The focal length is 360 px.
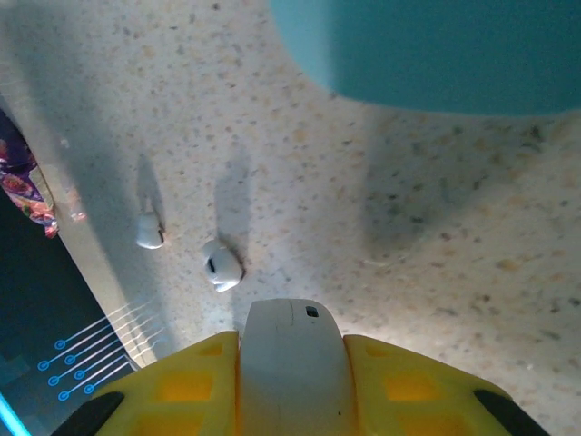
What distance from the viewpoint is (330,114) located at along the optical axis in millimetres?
91

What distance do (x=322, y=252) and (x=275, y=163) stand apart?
3.3 centimetres

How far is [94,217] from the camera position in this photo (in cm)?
35.4

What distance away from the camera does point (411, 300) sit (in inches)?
3.92

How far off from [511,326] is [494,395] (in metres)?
0.027

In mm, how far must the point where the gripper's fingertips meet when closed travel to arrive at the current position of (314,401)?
24

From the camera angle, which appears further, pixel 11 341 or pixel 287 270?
pixel 11 341

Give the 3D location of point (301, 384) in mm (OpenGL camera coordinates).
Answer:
(2, -33, -71)

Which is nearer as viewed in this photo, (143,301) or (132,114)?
(132,114)

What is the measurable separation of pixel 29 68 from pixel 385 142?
319 millimetres

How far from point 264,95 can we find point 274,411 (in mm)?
83

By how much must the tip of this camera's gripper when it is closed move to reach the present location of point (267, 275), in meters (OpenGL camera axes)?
(-0.012, 0.011, -0.060)

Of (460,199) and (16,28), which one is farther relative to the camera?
(16,28)

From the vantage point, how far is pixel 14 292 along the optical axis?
650 millimetres

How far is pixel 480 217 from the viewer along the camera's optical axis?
0.075 metres

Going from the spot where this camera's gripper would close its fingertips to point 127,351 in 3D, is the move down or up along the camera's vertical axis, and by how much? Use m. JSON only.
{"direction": "down", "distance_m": 0.222}

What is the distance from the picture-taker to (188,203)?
178mm

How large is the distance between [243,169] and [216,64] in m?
0.036

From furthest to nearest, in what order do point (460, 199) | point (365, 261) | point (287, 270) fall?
point (287, 270)
point (365, 261)
point (460, 199)

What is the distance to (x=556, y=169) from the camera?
0.202 ft

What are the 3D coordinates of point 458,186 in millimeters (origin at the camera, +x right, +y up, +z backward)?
(36, 7, -75)

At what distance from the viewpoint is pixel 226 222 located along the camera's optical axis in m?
0.157

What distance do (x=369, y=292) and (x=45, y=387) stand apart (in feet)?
2.617

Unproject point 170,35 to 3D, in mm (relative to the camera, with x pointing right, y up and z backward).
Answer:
(-43, 66, -125)

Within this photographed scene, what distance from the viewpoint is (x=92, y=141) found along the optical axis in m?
0.247

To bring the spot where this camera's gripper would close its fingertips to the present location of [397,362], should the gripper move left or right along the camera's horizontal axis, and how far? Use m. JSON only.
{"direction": "right", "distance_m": 0.020}

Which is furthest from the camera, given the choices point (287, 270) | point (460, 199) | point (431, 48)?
point (287, 270)
